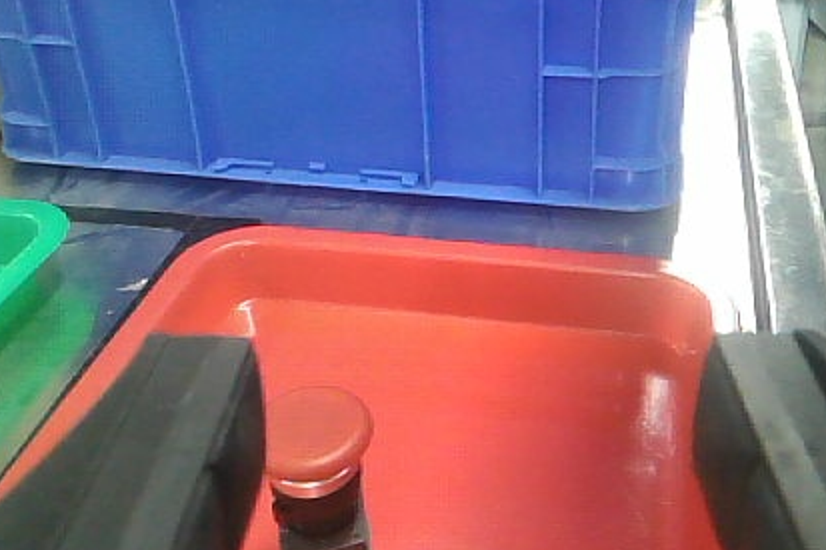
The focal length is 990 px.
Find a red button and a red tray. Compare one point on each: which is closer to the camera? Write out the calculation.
Red button: pixel (317, 427), depth ≈ 31.0 cm
Red tray: pixel (527, 377), depth ≈ 43.7 cm
Comparison: 31.0 < 43.7
Answer: red button
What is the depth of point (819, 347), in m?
0.10
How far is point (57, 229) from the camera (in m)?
0.50
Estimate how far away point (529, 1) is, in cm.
50.3
